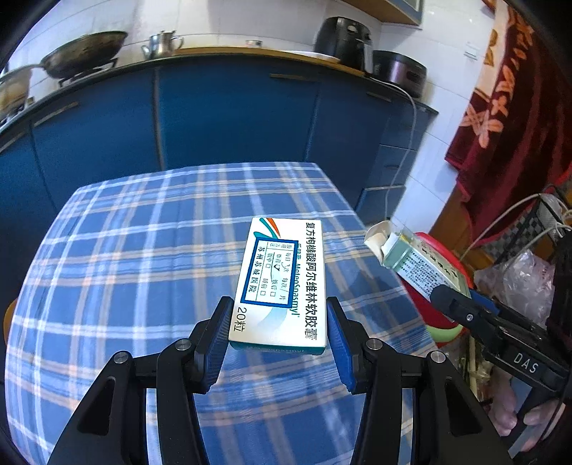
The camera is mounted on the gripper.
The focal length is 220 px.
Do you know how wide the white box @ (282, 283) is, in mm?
49
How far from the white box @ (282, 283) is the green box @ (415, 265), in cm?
10.6
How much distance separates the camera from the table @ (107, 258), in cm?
21.9
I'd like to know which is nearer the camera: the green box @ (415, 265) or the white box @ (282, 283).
white box
